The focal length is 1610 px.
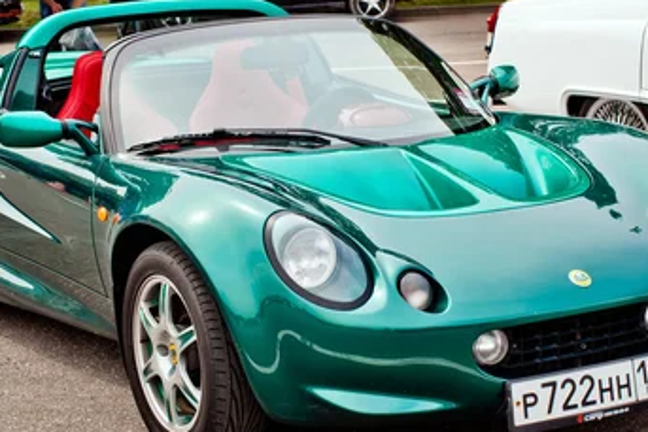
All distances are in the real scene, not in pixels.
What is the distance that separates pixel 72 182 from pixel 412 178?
4.12ft

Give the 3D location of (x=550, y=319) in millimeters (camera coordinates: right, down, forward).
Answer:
(607, 278, 4321)

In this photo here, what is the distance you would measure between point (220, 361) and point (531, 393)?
34.1 inches

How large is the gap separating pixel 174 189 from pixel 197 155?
0.37 m

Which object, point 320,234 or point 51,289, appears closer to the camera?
point 320,234

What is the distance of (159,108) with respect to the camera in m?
5.49

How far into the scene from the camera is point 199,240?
4572 mm

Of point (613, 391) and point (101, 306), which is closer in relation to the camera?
point (613, 391)

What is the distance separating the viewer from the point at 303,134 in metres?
5.35

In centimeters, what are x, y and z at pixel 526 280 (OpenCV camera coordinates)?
(55, 17, 438)

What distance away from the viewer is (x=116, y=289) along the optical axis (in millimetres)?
5133

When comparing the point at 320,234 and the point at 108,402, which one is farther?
the point at 108,402

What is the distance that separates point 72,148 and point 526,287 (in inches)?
76.4

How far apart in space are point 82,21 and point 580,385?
284cm

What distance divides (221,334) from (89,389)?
126 cm

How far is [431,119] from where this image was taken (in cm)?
559

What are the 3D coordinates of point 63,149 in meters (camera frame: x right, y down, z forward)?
(-0.91, -0.23, 5.63)

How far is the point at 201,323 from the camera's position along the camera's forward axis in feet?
14.8

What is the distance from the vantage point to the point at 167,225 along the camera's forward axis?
4.71 metres

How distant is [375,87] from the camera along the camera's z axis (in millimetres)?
5696

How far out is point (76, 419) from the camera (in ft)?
17.3
